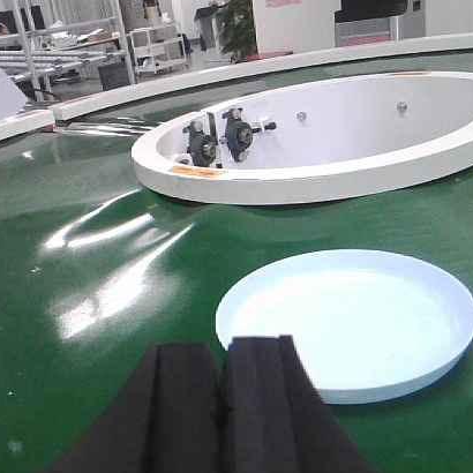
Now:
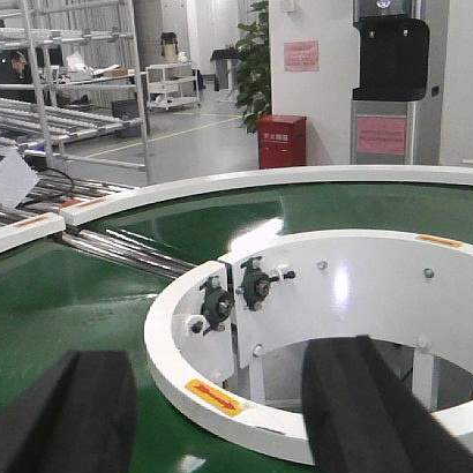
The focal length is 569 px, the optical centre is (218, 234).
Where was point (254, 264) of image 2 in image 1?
[235, 114]
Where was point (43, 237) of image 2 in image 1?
[34, 129]
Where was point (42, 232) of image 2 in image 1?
[32, 124]
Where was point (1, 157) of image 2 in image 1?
out of view
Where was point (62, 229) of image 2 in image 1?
[52, 122]
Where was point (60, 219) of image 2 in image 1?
[49, 113]
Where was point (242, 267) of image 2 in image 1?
[224, 117]
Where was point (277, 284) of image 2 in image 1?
[259, 135]
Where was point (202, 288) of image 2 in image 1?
[186, 132]
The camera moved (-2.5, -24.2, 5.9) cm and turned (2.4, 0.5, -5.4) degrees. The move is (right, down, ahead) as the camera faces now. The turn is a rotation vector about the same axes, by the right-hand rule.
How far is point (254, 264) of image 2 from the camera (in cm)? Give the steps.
In image 1: (235, 114)
Lens distortion: small
Without the rotation = (235, 114) rotated by (-2.4, -0.5, 5.4) degrees = (240, 141)
Parallax in y = 141 − 264 = -123 px
Pixels from centre = 141 − 234 = -93 px
Depth = (focal length × move down − pixels from centre × move ahead) / parallax = (569 × (-24.2) − (-93) × 5.9) / (-123) = (-13769.8 − (-548.7)) / (-123) = -13221.1 / (-123) = 107.5 cm
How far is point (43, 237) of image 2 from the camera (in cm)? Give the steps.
In image 1: (34, 129)
Lens distortion: small
Without the rotation = (34, 129) rotated by (-2.4, -0.5, 5.4) degrees = (39, 136)
Parallax in y = 136 − 237 = -101 px
Pixels from centre = 136 − 234 = -98 px
Depth = (focal length × move down − pixels from centre × move ahead) / parallax = (569 × (-24.2) − (-98) × 5.9) / (-101) = (-13769.8 − (-578.2)) / (-101) = -13191.6 / (-101) = 130.6 cm
